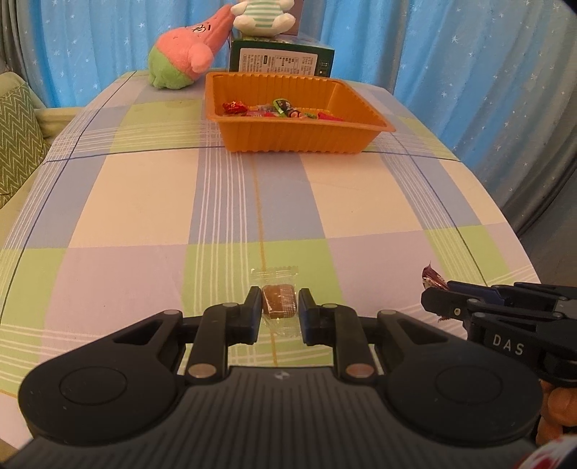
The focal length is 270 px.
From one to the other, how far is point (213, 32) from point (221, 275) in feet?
1.80

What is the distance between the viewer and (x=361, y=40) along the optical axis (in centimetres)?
69.3

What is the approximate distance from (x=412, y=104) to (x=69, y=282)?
42.21 inches

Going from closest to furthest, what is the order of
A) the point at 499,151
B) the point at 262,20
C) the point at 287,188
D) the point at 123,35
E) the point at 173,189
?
the point at 173,189 → the point at 287,188 → the point at 262,20 → the point at 123,35 → the point at 499,151

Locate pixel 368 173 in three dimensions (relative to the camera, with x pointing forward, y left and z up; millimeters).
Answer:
(393, -134, 85)

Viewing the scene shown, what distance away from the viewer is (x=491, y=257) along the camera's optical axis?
31.7 cm

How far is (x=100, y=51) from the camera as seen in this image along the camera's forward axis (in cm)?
71.8

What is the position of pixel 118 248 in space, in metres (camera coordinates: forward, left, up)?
(0.247, 0.172, -0.021)

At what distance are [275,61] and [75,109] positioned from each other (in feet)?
2.98

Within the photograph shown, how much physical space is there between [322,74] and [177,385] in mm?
569

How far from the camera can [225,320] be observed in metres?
0.09

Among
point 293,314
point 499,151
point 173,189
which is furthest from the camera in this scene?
point 499,151

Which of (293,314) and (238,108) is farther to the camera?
(238,108)

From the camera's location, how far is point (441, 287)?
0.577 ft

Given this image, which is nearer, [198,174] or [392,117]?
[198,174]

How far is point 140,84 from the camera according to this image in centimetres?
52.3

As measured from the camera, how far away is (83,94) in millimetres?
864

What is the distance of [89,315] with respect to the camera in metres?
0.20

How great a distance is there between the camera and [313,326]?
0.313ft

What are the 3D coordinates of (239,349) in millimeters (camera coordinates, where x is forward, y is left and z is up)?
(206, 34, -100)

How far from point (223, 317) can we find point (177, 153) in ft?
1.08

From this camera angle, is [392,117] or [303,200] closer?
[303,200]

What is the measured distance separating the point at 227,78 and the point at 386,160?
1.050ft
